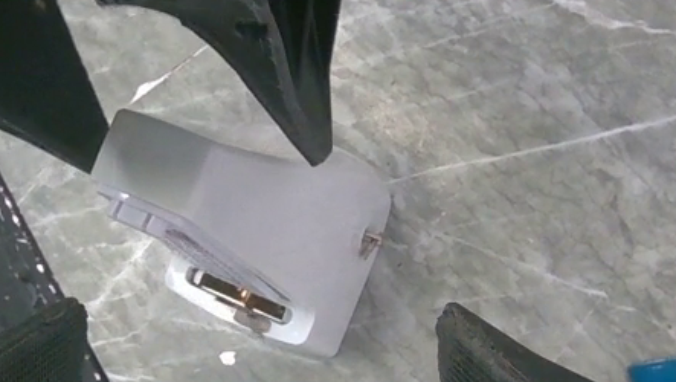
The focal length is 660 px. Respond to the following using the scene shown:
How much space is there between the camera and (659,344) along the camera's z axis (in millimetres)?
346

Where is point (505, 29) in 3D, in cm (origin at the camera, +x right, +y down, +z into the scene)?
(9.4, -9.1, 39.1)

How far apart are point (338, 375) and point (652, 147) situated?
20.8 centimetres

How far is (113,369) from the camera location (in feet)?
1.27

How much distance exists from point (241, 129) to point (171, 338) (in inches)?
5.25

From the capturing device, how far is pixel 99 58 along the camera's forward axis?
432 millimetres

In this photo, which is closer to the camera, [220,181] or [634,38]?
[220,181]

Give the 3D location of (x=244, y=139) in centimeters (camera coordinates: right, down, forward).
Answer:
(-5.7, -3.1, 40.2)

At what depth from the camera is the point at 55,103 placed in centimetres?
22.5

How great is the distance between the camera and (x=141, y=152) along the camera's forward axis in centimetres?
20.4

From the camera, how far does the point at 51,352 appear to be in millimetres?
120

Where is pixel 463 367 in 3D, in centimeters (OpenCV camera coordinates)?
(2.3, 3.3, 12.5)

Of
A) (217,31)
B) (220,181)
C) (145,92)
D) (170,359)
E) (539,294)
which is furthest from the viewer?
(145,92)

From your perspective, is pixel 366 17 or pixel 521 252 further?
pixel 366 17

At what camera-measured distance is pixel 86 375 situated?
39.0cm

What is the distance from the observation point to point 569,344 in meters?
0.35

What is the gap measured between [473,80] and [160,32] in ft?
0.66

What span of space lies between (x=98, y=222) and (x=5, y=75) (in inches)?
8.49

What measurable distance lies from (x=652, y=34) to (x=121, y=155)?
0.30 metres

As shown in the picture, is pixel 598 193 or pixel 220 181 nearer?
pixel 220 181

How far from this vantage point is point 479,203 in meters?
0.37

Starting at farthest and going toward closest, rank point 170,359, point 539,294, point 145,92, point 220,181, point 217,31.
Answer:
point 145,92, point 170,359, point 539,294, point 220,181, point 217,31

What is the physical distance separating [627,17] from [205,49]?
24.6 centimetres
